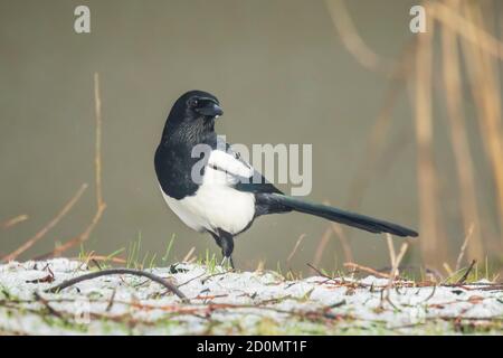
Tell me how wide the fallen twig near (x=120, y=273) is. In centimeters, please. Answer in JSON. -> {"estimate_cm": 0.7}
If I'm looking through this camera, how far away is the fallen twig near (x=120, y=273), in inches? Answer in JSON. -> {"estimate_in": 58.6}
